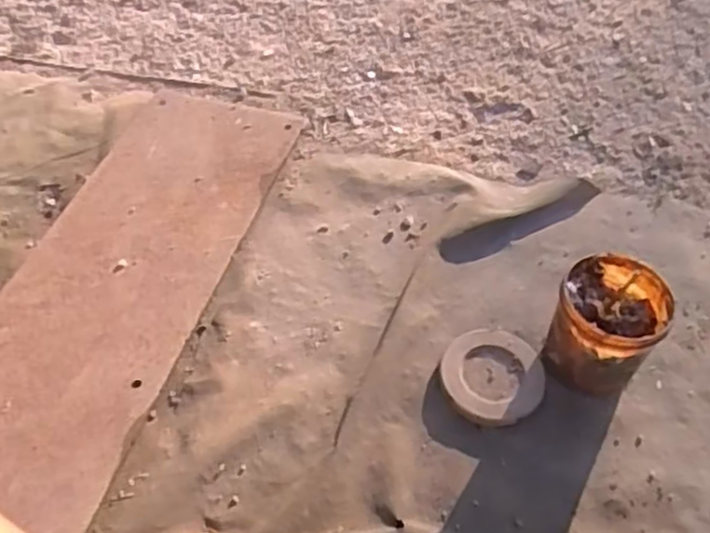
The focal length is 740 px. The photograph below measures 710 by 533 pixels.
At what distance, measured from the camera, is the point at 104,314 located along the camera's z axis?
3.065ft

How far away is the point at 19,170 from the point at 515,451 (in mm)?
822

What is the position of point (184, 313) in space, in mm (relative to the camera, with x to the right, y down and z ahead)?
(-214, 59, 933)

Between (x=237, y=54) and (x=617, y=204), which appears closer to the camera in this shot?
(x=617, y=204)

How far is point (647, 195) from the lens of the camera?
1124 mm

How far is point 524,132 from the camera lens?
120.8 cm

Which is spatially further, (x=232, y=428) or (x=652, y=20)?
(x=652, y=20)

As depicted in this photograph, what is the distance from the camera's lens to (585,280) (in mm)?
845

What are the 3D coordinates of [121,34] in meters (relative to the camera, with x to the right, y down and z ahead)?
(-0.435, -0.431, 1.383)

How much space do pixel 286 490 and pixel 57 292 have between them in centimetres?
40.2

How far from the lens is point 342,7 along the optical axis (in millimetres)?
1436

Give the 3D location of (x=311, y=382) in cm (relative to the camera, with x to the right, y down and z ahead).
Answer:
(-5.2, 13.9, 89.0)

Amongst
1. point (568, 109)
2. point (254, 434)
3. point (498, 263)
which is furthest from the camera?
point (568, 109)

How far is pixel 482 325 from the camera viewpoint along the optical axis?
939 millimetres

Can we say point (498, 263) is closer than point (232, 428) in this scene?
No

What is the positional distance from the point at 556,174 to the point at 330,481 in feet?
1.984

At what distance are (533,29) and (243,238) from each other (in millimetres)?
729

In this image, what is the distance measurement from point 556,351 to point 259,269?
0.397 m

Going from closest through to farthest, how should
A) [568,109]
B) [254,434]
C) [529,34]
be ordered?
[254,434] → [568,109] → [529,34]

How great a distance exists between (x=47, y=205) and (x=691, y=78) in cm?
108.3

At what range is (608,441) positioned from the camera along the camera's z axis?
845 mm

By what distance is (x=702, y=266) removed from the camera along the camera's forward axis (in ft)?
3.328

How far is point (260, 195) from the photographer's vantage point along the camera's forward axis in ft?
3.564
